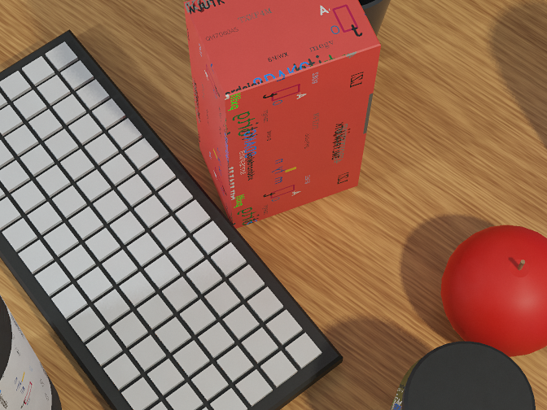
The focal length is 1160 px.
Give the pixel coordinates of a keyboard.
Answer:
[120, 242]

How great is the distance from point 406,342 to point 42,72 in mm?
304

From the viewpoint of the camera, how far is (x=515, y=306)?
2.184ft

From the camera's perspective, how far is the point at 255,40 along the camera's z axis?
2.022 ft

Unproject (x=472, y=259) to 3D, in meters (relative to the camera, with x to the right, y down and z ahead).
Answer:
(0.117, 0.032, 0.681)

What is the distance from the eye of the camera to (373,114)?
31.35 inches

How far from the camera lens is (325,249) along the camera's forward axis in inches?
29.69

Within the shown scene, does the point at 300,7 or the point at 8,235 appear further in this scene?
the point at 8,235

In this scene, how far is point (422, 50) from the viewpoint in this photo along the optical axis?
2.685 feet

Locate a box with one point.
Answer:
(281, 98)

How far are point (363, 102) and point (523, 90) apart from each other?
0.18 meters

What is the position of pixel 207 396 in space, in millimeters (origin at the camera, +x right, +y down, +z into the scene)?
(-39, 115, 695)

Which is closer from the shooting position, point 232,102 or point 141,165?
point 232,102

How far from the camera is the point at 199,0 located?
62.7cm

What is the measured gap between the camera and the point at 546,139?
78.9 centimetres

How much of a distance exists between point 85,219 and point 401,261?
0.673 feet

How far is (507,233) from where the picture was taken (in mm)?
687

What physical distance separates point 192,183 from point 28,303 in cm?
13.0

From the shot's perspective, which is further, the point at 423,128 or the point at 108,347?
the point at 423,128
